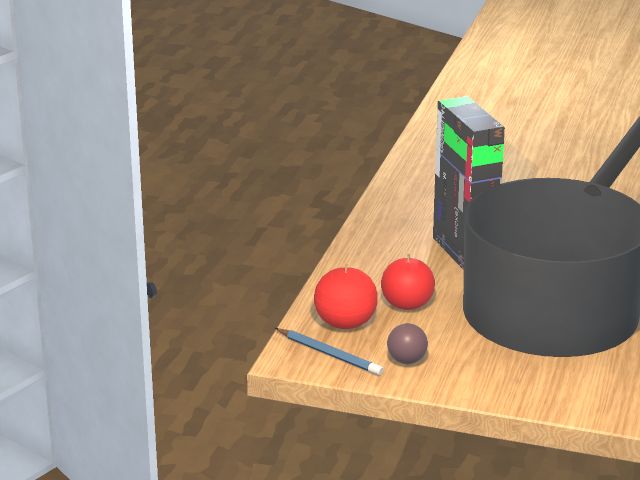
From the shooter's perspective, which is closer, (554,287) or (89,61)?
(554,287)

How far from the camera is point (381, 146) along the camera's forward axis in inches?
172.84

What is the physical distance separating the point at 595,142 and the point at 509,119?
13.3cm

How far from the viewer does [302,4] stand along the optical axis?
5367mm

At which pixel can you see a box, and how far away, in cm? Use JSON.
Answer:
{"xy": [463, 167], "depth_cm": 185.1}

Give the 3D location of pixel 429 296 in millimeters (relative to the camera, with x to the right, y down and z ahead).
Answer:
(120, 62, 1805)

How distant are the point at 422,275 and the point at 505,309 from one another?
0.11 meters

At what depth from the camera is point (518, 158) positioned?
7.121ft

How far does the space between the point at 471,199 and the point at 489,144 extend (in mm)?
68

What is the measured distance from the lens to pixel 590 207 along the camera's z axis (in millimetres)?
1853

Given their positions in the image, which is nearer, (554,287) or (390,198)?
(554,287)

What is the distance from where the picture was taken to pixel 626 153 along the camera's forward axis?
1888 millimetres

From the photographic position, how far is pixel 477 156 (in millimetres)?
1826

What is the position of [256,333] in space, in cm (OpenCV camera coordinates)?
(-13.7, 20.1, 354.2)

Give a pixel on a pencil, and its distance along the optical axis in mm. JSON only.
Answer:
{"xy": [332, 351], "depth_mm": 1731}

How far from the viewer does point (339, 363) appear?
5.658 ft

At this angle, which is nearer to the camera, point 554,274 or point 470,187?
point 554,274

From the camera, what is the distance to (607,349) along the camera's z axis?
1.75m

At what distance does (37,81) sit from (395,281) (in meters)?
1.09
